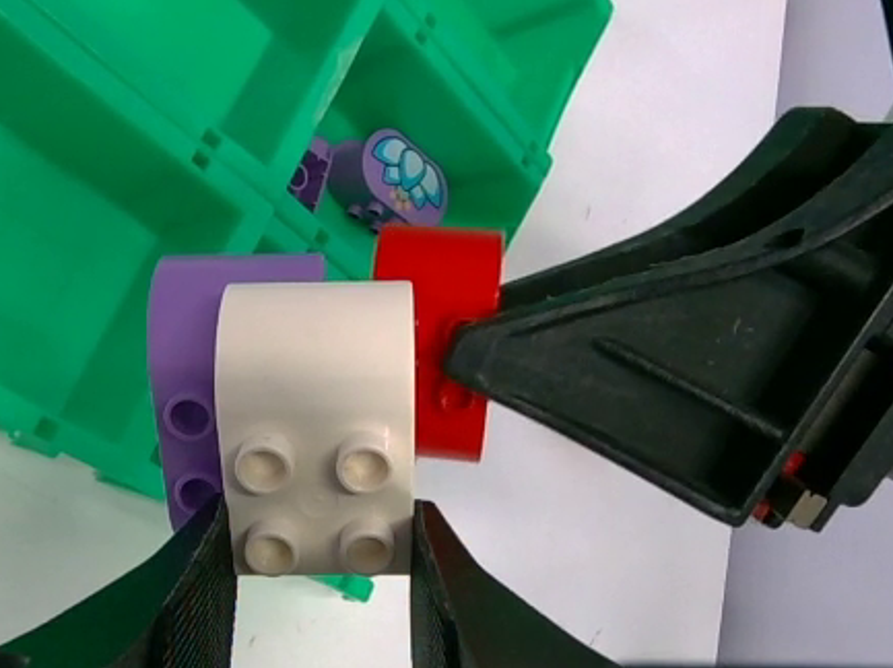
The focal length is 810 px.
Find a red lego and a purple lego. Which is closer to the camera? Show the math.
Red lego: pixel (450, 264), depth ≈ 19.8 cm
Purple lego: pixel (188, 285), depth ≈ 14.1 cm
Comparison: 14.1 < 19.8
Closer to the camera: purple lego
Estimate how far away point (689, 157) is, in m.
0.670
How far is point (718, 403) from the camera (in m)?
0.186
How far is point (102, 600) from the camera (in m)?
0.096
